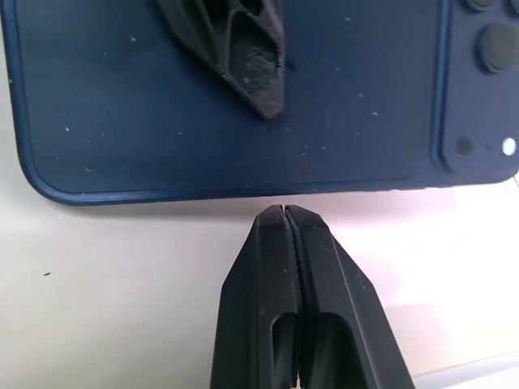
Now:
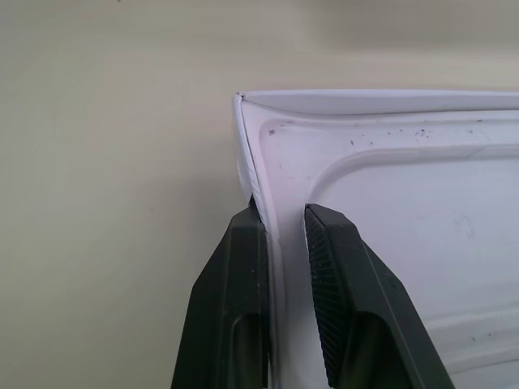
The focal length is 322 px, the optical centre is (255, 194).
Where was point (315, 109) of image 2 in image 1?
out of view
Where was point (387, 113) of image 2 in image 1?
out of view
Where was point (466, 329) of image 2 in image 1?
out of view
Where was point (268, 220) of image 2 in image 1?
moved
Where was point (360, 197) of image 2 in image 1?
out of view
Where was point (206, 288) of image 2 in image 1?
on the gripper
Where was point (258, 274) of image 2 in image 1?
on the gripper
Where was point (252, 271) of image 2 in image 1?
on the gripper
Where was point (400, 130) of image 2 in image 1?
out of view
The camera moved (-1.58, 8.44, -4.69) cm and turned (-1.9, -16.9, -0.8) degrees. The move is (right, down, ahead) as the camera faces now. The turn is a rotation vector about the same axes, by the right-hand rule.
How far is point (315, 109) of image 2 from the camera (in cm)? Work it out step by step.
Same point in image 1: out of view, so can't triangulate
Depth by eye ≈ 11.4 cm
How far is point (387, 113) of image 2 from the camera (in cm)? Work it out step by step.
Same point in image 1: out of view, so can't triangulate
Depth by eye ≈ 12.2 cm
